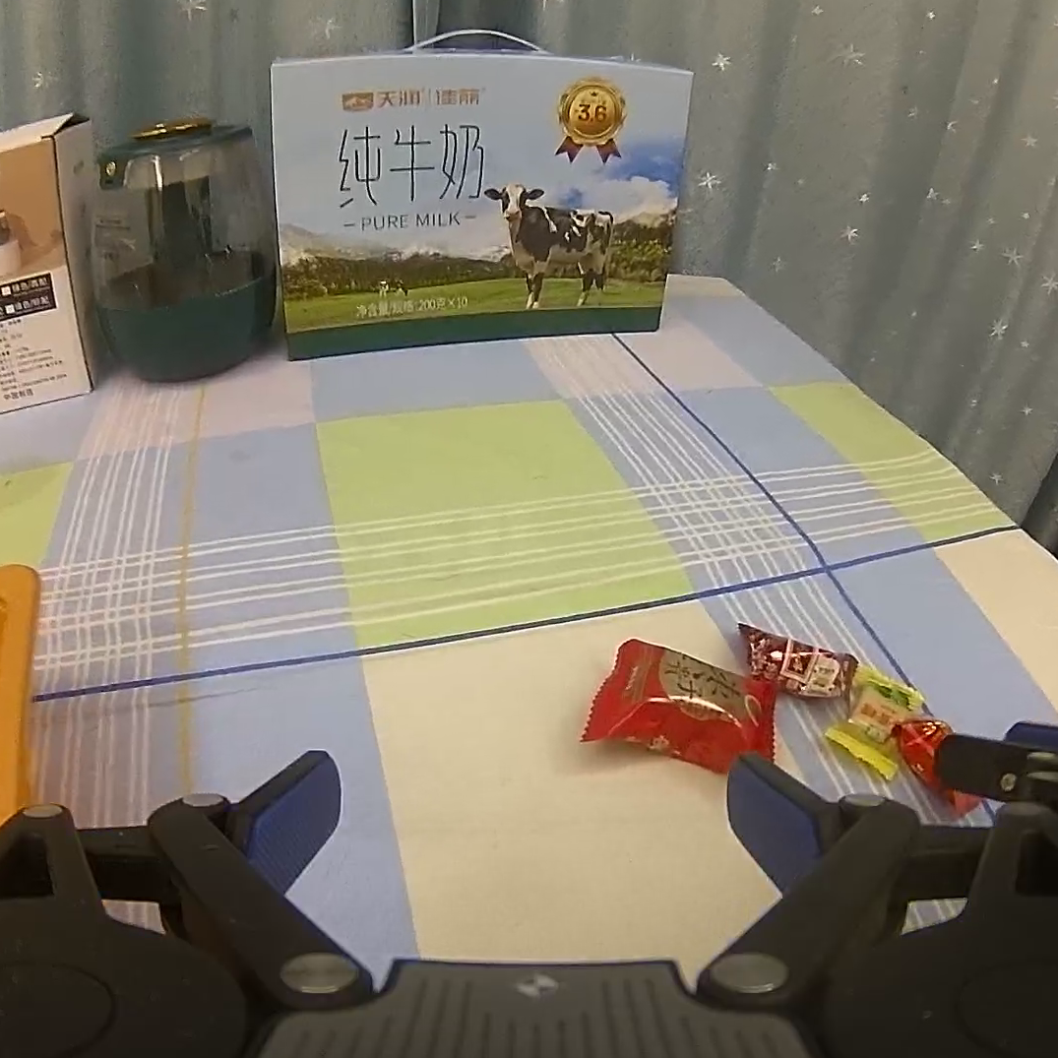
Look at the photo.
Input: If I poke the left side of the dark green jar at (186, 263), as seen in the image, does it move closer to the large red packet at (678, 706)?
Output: yes
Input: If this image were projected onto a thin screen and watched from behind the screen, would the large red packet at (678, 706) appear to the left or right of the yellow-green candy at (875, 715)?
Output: right
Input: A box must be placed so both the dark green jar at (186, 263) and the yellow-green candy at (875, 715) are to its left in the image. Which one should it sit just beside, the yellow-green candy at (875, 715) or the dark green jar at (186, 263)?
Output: the yellow-green candy
